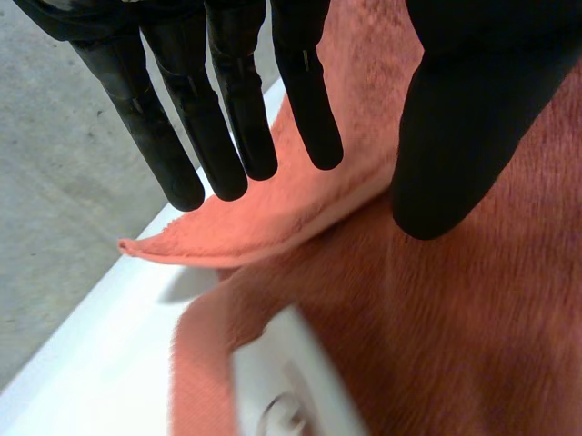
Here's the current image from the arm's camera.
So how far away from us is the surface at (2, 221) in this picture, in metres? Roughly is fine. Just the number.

0.45

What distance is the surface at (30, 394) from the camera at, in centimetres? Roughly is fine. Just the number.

36

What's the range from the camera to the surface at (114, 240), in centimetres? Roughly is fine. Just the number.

54

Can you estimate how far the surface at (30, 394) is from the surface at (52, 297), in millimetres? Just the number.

155

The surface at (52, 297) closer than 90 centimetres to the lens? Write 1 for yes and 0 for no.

1

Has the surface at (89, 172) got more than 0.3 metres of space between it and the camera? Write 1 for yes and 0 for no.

1

